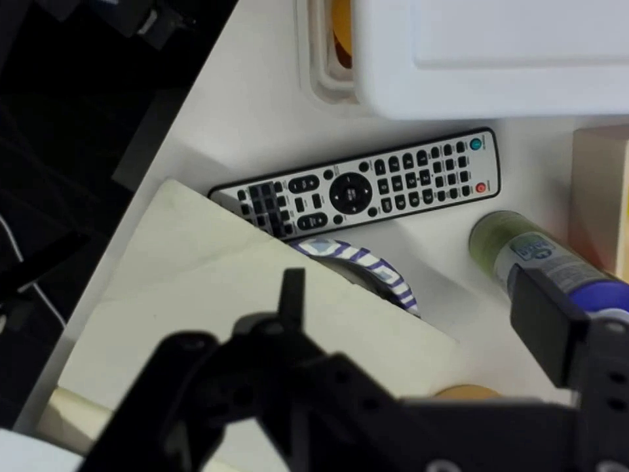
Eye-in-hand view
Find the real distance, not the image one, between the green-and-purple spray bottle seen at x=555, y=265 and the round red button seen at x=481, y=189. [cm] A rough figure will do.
~9 cm
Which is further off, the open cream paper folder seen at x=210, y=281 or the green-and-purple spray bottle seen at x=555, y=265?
the open cream paper folder
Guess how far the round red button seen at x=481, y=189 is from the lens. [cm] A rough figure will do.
~34 cm
